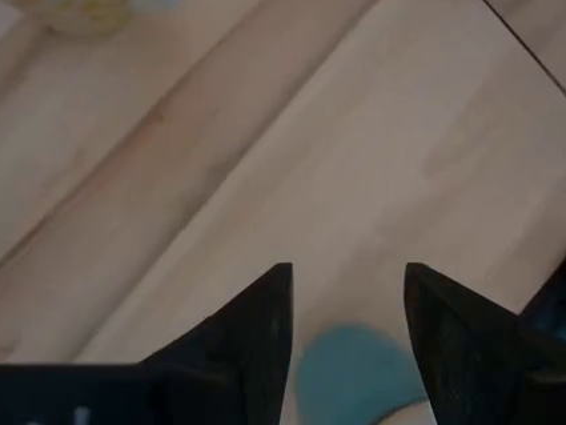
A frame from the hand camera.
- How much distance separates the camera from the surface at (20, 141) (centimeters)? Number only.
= 29.2
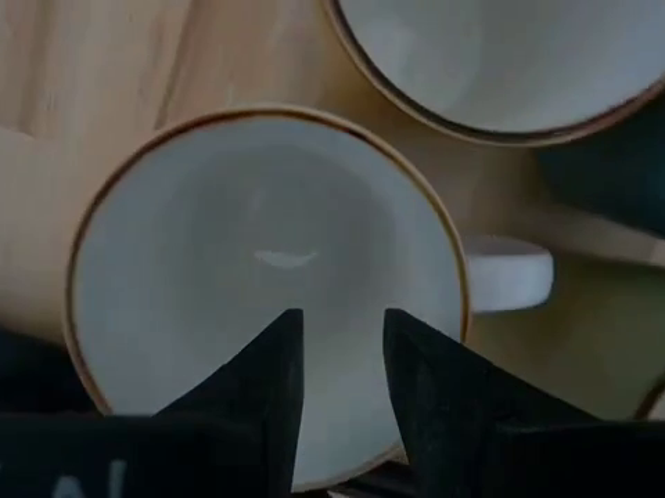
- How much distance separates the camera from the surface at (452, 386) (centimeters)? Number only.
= 6.9
